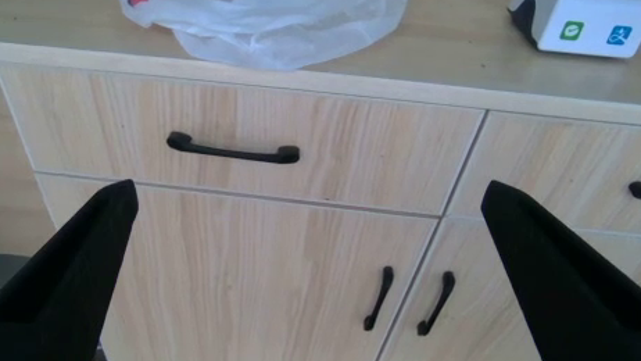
What depth does the camera see the drawer fronts @ <239, 120> at? 438 mm.
For this image, determine the depth of point <43, 189>. 503 mm.
closest to cam between point <179, 310> and point <254, 74>? Point <254, 74>.
